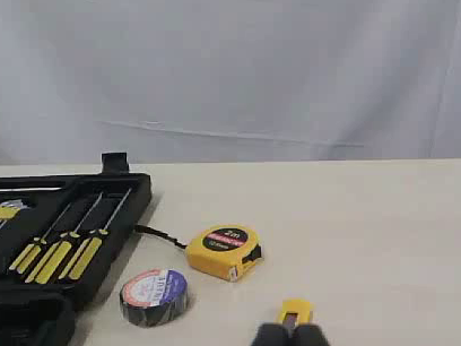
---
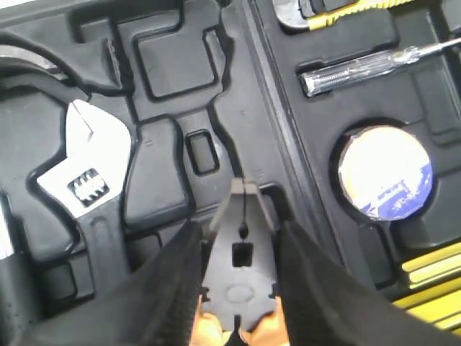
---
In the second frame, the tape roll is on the right.
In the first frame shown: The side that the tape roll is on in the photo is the left.
